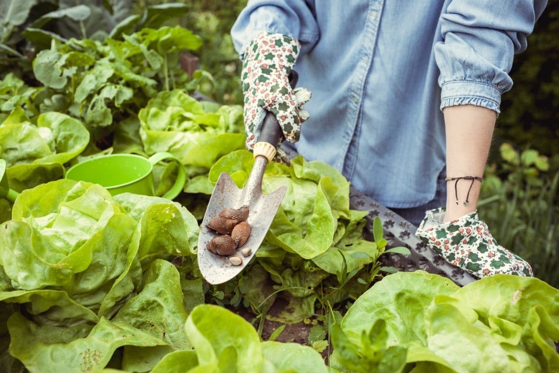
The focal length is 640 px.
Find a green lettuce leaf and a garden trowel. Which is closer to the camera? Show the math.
Green lettuce leaf: at (396, 306), depth: about 69.5 cm
Garden trowel: at (240, 198), depth: about 80.9 cm
Depths: 69.5 < 80.9
Answer: green lettuce leaf
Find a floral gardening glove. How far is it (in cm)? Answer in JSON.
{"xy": [271, 86], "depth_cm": 86.4}
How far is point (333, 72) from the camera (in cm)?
102.6
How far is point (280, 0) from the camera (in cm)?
93.1
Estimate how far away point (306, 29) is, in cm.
98.1
